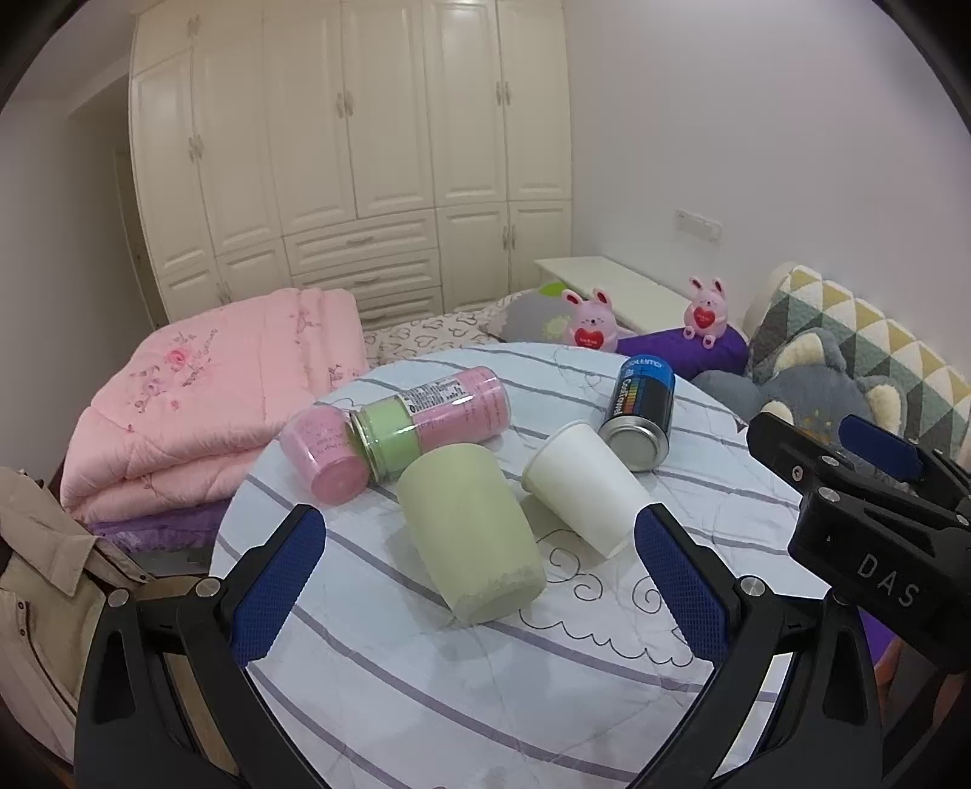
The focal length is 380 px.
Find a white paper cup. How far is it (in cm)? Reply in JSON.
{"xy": [575, 472], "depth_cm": 24.7}
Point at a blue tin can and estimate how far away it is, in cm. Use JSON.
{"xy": [635, 428], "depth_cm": 28.5}
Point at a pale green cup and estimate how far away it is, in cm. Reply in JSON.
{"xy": [470, 530], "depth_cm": 20.8}
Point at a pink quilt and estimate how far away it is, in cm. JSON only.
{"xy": [173, 434], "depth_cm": 61.2}
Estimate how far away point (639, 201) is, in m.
1.366
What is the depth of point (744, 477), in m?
0.285
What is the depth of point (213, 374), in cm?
81.0
